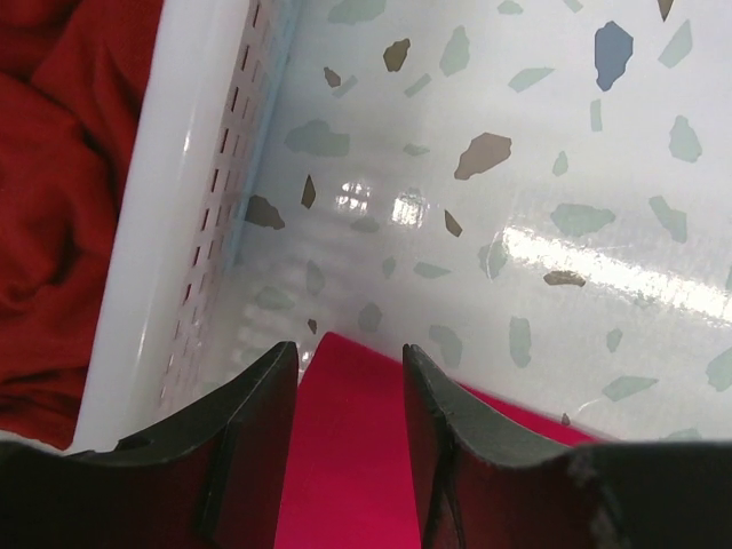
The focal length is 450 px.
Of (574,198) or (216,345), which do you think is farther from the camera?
(216,345)

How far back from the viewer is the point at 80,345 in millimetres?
141

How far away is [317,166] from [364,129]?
23mm

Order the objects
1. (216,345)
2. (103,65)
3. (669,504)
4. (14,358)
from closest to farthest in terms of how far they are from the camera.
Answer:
1. (669,504)
2. (103,65)
3. (14,358)
4. (216,345)

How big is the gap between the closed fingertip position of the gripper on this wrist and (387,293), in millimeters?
35

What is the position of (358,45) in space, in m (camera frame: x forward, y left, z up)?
(0.166, 0.006, 0.087)

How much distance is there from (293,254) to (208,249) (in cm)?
5.2

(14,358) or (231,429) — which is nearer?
(231,429)

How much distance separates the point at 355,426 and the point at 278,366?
0.078 meters

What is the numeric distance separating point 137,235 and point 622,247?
0.152 meters

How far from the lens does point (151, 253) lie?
73mm

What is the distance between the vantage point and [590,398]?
0.164 meters

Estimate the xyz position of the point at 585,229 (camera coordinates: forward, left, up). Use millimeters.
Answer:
(158, -75, 17)

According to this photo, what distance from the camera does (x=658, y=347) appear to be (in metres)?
0.158

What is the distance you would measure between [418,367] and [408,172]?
82 millimetres

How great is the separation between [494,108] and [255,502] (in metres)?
0.144

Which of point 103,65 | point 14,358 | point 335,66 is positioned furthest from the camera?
point 335,66

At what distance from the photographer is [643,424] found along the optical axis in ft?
0.531

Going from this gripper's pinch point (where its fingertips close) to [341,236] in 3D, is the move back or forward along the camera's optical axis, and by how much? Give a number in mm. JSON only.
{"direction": "forward", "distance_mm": 28}

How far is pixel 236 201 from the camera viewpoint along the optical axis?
15.2 cm

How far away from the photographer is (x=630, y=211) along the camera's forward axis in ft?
0.507

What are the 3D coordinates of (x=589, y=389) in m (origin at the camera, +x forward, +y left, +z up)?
(0.164, -0.080, -0.041)

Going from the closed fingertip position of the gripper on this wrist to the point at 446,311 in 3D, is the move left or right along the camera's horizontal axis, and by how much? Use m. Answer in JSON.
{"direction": "right", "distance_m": 0.036}

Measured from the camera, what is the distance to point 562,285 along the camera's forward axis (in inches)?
6.37

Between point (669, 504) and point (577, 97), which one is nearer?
point (669, 504)

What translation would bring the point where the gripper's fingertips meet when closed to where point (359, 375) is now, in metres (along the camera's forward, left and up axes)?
(0.032, -0.003, -0.015)

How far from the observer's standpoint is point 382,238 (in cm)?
17.3
